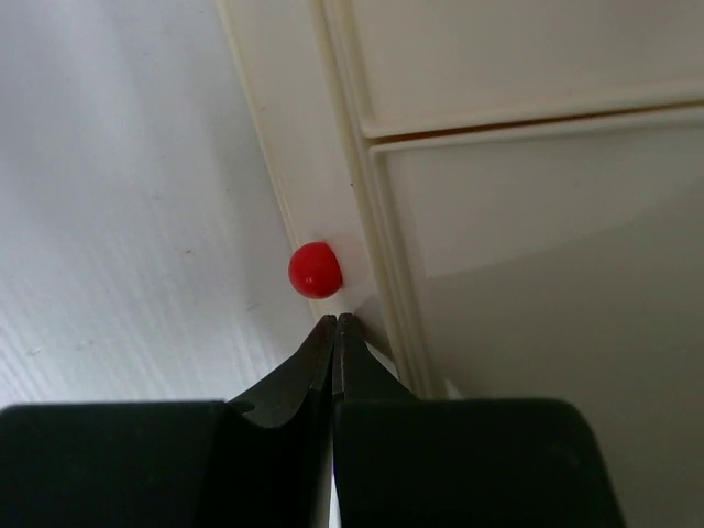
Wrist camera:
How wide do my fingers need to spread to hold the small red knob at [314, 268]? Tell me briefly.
roughly 1.6 cm
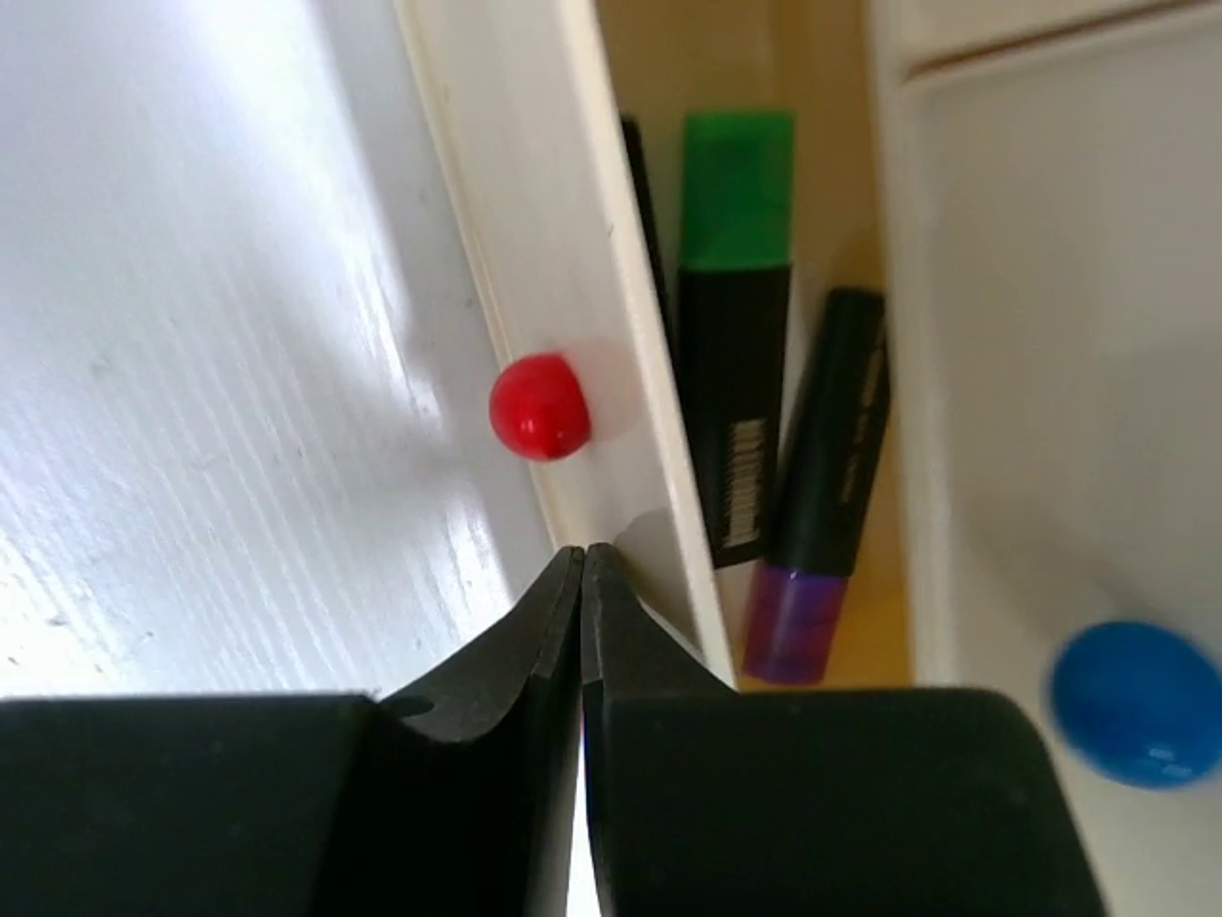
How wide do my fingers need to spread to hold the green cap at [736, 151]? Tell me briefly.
roughly 2.3 cm
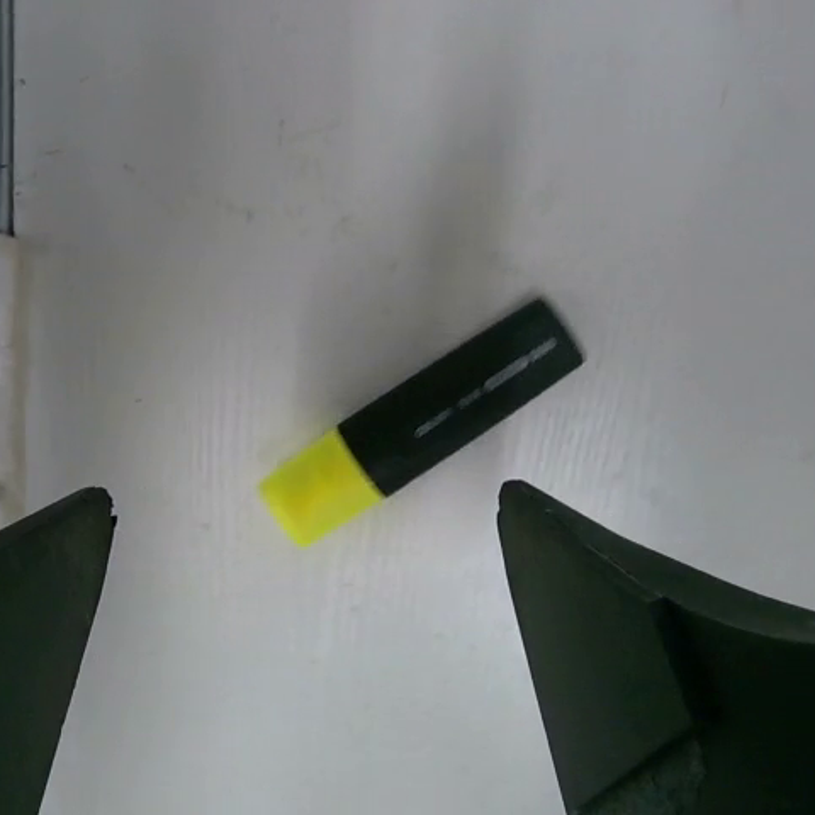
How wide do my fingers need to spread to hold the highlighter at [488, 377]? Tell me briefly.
roughly 2.4 cm
